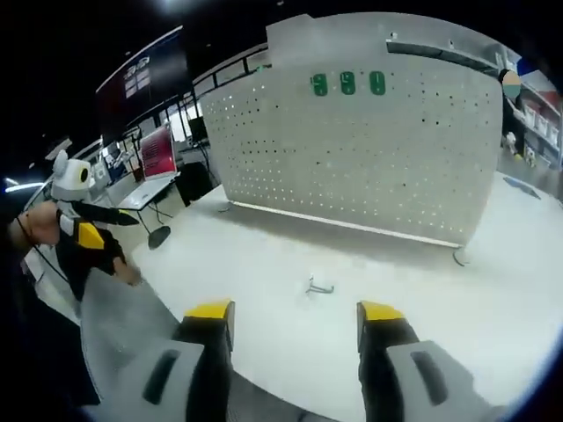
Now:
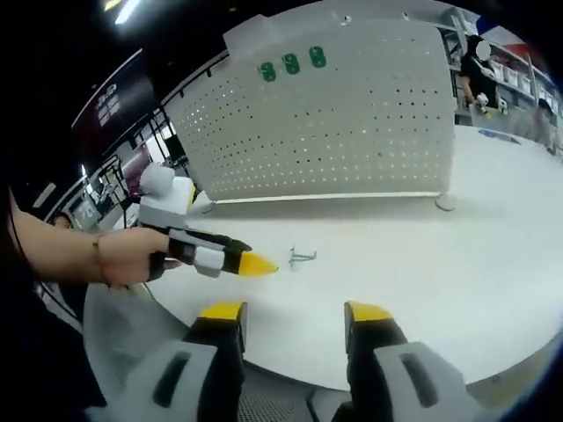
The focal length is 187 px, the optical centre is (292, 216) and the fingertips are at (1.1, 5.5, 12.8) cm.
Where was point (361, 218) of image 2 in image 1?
[378, 255]
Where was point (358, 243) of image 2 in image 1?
[373, 283]
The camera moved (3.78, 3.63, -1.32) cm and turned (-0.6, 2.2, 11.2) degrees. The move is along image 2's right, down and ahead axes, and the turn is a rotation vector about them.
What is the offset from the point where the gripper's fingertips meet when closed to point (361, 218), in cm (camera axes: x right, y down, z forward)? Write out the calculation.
Same point in image 1: (378, 255)
Lens distortion: too large to triangulate
Estimated depth ≈ 35.3 cm
Right of the camera ≈ 13.8 cm
Down from the camera ≈ 0.5 cm
From the fingertips = (right, down, depth) − fingertips = (13.8, 0.5, 35.3) − (1.1, 5.5, 12.8) = (12.7, -5.0, 22.5) cm
Between the fingers? no
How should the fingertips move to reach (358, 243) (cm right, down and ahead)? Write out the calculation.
Same point in image 1: (373, 283)
Lens distortion: too large to triangulate
Estimated depth ≈ 30.8 cm
Right of the camera ≈ 11.5 cm
Down from the camera ≈ 4.7 cm
From the fingertips = (right, down, depth) − fingertips = (11.5, 4.7, 30.8) − (1.1, 5.5, 12.8) = (10.4, -0.8, 18.0) cm
Between the fingers? no
